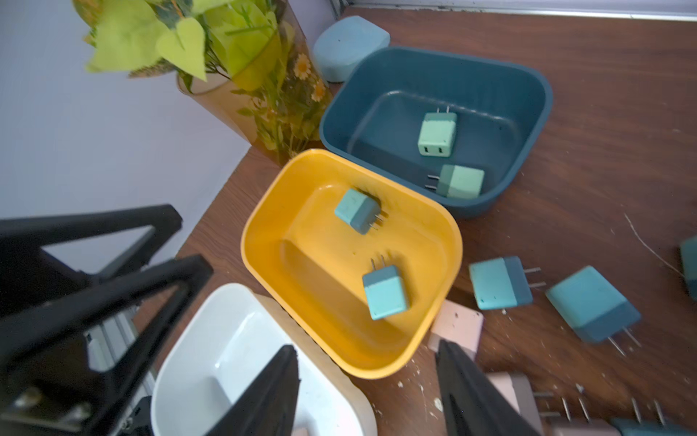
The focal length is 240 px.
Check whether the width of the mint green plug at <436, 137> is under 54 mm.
Yes.
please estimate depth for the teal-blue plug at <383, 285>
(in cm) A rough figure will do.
Roughly 26 cm from the viewpoint.
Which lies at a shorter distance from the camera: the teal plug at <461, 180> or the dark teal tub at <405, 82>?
The teal plug.
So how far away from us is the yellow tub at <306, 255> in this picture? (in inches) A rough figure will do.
I'd say 14 in.
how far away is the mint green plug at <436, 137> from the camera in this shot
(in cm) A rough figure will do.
About 30 cm.
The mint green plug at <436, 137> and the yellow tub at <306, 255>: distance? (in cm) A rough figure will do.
It comes to 23 cm.
